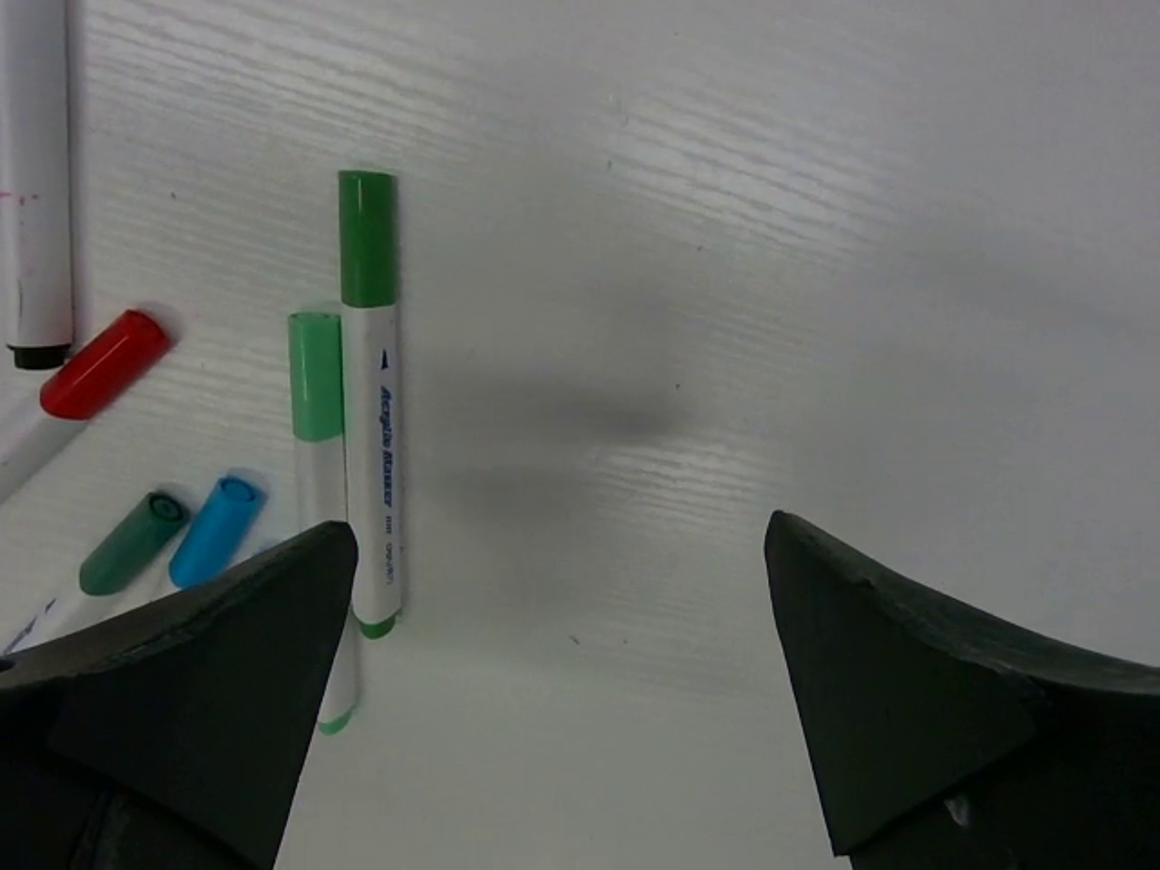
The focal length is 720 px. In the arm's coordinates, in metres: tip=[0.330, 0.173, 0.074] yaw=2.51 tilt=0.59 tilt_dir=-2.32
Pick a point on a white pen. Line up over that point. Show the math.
White pen: at (42, 64)
Where the gripper would land: (551, 463)
Error right in the picture ≈ -0.105 m
Error up in the picture ≈ 0.096 m
Picture right, in the arm's axes = (cos(yaw), sin(yaw)) = (cos(2.51), sin(2.51)) = (-0.807, 0.590)
Picture up, in the arm's axes = (-sin(yaw), cos(yaw)) = (-0.590, -0.807)
Move = error right × picture right + error up × picture up = -0.105 × (-0.807, 0.590) + 0.096 × (-0.590, -0.807) = (0.028, -0.139) m
Target = tip + move = (0.330, 0.173) + (0.028, -0.139) = (0.358, 0.034) m
Distance to move = √(0.028² + (-0.139)²) = 0.142 m
Lined up already (within 0.02 m)? 0.142 ≥ 0.02, so no
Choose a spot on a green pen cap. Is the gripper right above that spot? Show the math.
Green pen cap: at (316, 330)
Where the gripper would land: (551, 463)
Error right in the picture ≈ -0.056 m
Error up in the picture ≈ 0.037 m
Picture right, in the arm's axes = (cos(yaw), sin(yaw)) = (cos(2.51), sin(2.51)) = (-0.807, 0.590)
Picture up, in the arm's axes = (-sin(yaw), cos(yaw)) = (-0.590, -0.807)
Move = error right × picture right + error up × picture up = -0.056 × (-0.807, 0.590) + 0.037 × (-0.590, -0.807) = (0.023, -0.063) m
Target = tip + move = (0.330, 0.173) + (0.023, -0.063) = (0.353, 0.110) m
Distance to move = √(0.023² + (-0.063)²) = 0.067 m
Lined up (within 0.02 m)? 0.067 ≥ 0.02, so no
